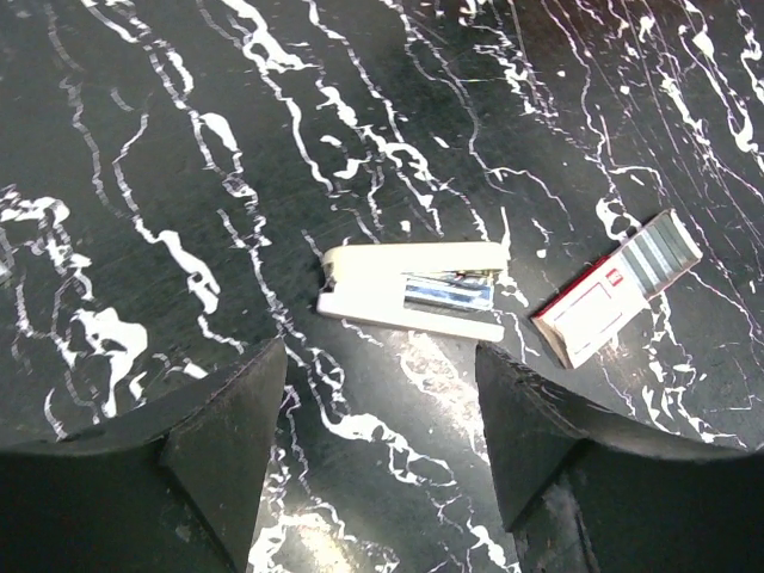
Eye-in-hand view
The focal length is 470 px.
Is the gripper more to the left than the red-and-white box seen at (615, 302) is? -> yep
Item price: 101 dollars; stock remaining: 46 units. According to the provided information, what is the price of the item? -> The price of the item is 101 dollars.
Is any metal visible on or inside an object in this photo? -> Yes, there is.
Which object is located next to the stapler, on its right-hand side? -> A small, partly open box of staples lies to the right of the stapler.
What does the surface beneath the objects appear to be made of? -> The surface appears to be made of black marble, or a material patterned to resemble it, with white veins.
